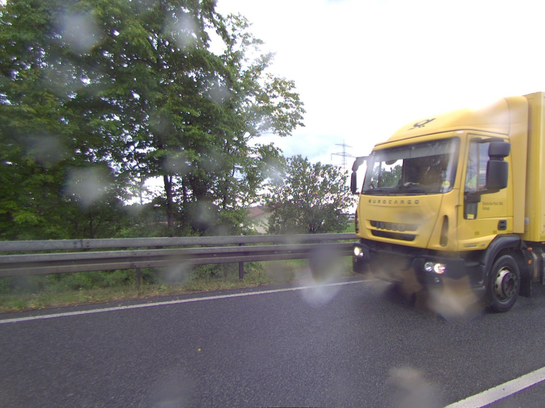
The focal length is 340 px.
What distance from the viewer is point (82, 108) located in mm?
8216

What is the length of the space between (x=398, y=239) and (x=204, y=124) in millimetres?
5495

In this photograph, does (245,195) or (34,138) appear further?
(245,195)

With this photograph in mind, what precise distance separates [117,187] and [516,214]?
12.3 m

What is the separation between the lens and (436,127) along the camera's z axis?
6515mm

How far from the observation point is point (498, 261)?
502cm

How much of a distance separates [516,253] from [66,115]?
9.53 metres

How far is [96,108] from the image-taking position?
7913 mm

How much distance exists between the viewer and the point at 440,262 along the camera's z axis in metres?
5.59

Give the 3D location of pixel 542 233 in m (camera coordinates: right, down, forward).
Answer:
(4.57, 0.48, 5.41)

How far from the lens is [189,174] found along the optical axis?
9443 mm

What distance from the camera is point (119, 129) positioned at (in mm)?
7560

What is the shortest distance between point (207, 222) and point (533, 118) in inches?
337

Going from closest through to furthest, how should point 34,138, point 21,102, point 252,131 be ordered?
1. point 21,102
2. point 34,138
3. point 252,131

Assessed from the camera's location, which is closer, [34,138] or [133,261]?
[133,261]

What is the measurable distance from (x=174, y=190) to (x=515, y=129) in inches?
401

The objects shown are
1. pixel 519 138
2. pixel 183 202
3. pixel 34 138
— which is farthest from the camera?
pixel 183 202

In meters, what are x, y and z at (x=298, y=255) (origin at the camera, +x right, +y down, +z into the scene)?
(0.58, 1.10, 7.41)

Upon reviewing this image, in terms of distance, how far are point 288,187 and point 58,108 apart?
80.9 feet

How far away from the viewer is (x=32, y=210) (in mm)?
7956

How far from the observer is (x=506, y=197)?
16.7 feet

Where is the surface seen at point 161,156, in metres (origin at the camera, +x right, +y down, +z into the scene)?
(-2.87, -1.19, 8.90)

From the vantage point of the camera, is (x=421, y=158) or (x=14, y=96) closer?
(x=421, y=158)
